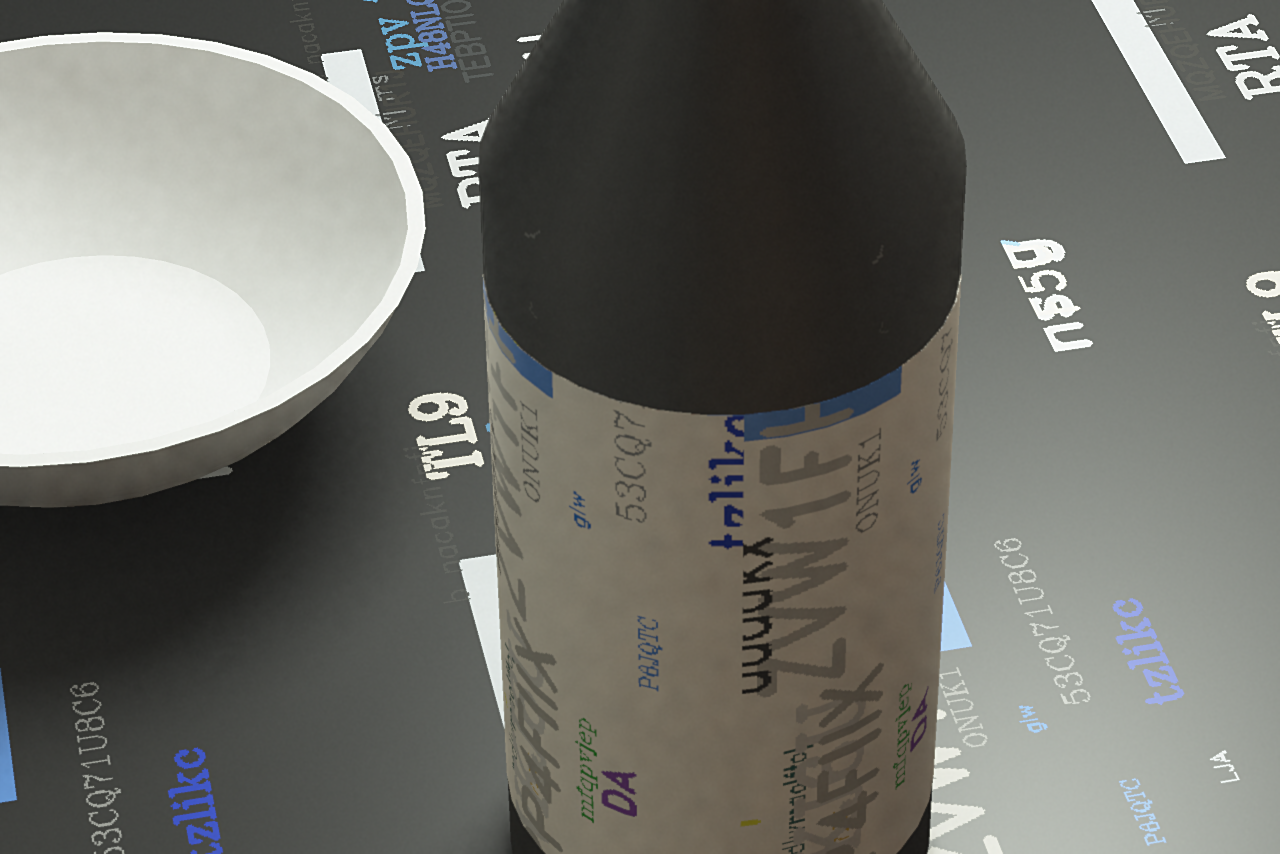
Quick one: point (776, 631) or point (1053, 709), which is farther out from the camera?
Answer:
point (1053, 709)
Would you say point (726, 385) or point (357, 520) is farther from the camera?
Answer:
point (357, 520)
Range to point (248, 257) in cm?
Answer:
67.8 cm
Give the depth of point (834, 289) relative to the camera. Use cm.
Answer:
47.1 cm
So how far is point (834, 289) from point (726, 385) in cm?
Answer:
1.9 cm
